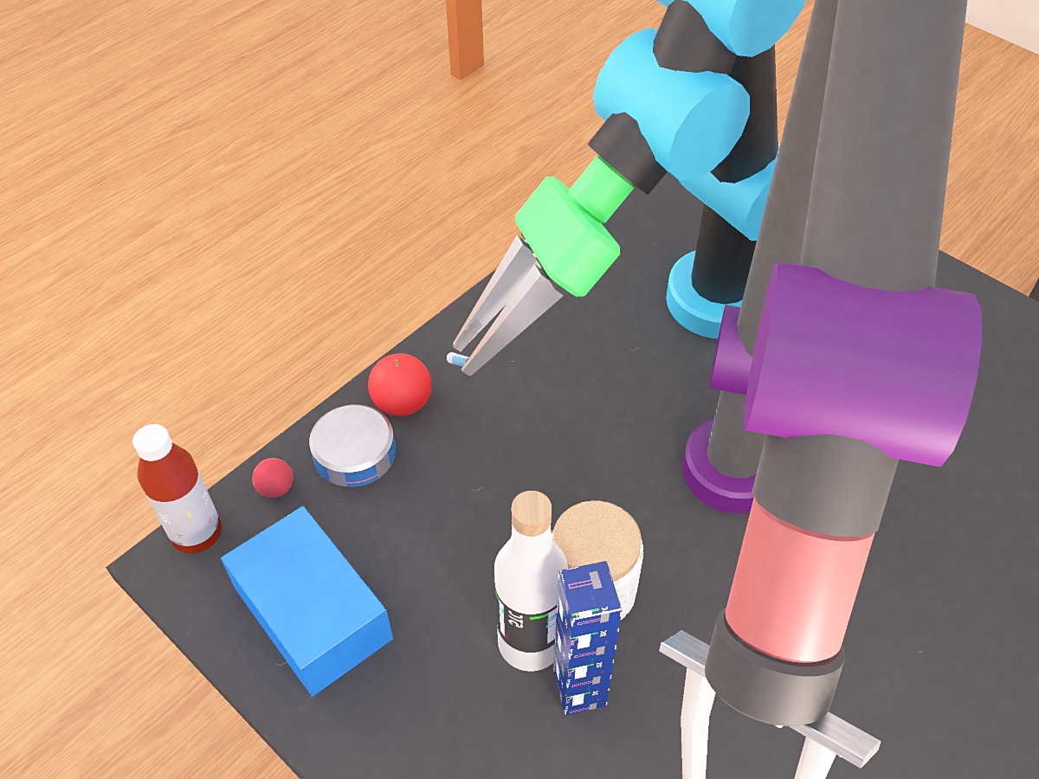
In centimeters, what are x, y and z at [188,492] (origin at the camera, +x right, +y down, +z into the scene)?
(-30.1, 9.3, 94.7)

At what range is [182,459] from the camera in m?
0.933

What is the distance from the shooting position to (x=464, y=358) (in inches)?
37.58

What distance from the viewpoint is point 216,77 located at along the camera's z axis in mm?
2582

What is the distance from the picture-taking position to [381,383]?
1.077 metres

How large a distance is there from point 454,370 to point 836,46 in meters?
0.718

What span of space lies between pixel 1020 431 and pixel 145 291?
1.674m

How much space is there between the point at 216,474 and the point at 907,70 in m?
1.595

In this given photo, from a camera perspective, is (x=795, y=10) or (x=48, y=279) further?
(x=48, y=279)

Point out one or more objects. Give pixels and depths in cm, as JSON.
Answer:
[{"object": "box", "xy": [585, 636], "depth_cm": 79.4}, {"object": "bottle", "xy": [528, 585], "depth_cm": 82.3}]

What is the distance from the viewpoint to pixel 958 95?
252.1 centimetres

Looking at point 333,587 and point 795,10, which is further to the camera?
point 333,587

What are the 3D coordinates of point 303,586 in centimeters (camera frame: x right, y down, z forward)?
(-19.2, 17.5, 92.6)

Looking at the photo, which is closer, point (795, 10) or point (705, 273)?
point (795, 10)

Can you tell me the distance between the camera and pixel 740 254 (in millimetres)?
1109

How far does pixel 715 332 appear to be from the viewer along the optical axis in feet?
3.841

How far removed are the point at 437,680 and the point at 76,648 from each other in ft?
3.170

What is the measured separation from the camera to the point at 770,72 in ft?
2.999
